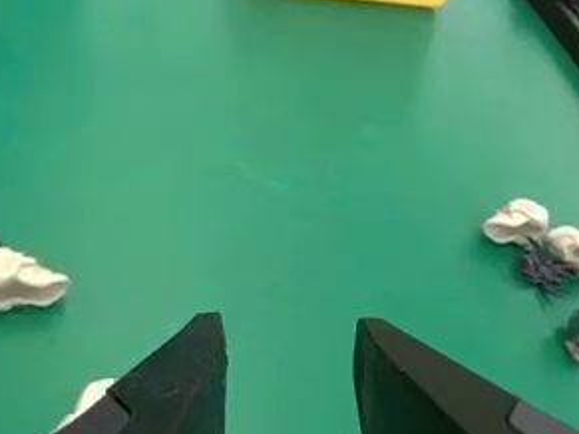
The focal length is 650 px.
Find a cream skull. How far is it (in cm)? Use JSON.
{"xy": [518, 221], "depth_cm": 31.9}
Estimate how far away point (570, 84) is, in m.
0.45
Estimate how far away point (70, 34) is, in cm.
35.4
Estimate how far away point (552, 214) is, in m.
0.35
